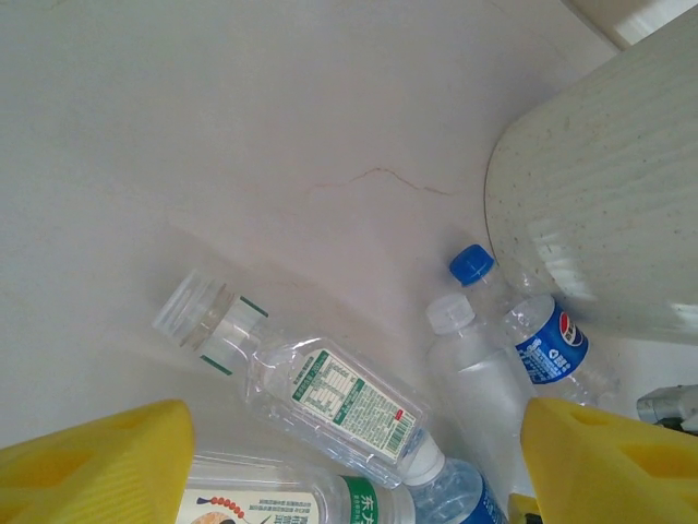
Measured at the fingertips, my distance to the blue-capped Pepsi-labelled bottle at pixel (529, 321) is 25.9 cm.
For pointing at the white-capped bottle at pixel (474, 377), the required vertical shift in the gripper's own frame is down.
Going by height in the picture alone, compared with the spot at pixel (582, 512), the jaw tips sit higher.
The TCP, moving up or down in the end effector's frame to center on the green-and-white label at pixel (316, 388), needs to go 8.2 cm down.
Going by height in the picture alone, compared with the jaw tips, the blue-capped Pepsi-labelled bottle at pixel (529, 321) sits higher.
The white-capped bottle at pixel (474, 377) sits 23.8 cm from the gripper's fingertips.
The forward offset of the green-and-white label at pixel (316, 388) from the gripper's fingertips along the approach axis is 10.1 cm.
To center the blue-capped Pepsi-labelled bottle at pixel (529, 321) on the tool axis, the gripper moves 13.0 cm right and 10.5 cm down.
